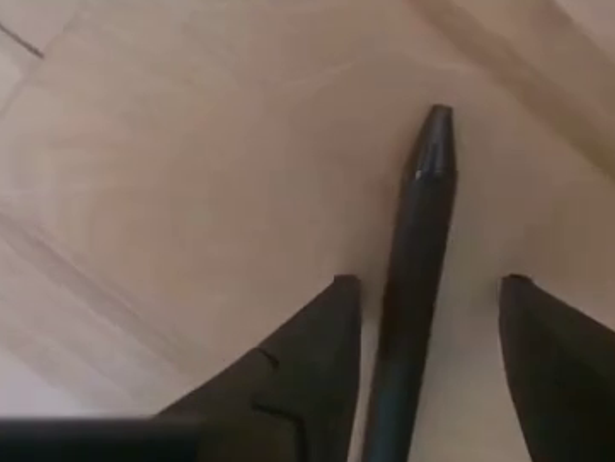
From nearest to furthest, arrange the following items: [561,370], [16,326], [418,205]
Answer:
[561,370]
[418,205]
[16,326]

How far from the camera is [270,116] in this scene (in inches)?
3.93

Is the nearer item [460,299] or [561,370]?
[561,370]

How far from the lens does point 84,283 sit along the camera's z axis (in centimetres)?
11.4

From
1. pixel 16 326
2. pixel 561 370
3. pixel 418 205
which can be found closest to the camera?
pixel 561 370

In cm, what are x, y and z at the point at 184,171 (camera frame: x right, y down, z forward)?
(-2.2, -1.1, 10.5)

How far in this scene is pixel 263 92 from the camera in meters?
0.099

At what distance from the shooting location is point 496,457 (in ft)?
0.390

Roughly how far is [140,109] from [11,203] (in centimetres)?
3.1

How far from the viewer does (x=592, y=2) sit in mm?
87

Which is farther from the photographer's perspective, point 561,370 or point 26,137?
point 26,137

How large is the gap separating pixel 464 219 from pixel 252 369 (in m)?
0.053

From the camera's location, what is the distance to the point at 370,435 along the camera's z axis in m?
0.113

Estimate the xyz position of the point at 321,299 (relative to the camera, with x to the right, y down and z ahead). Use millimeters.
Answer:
(2, 10, 85)

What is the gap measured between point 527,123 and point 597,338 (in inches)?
1.66

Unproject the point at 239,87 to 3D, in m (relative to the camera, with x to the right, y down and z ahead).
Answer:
(-0.012, -0.025, 0.099)

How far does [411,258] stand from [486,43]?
1.59 inches

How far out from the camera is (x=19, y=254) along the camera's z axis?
0.373 feet

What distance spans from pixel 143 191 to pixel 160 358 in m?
0.035

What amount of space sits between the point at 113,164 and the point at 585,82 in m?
0.087

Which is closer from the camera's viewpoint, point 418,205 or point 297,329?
point 297,329

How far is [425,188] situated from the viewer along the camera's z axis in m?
0.096

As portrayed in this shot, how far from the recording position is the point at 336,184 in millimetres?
103
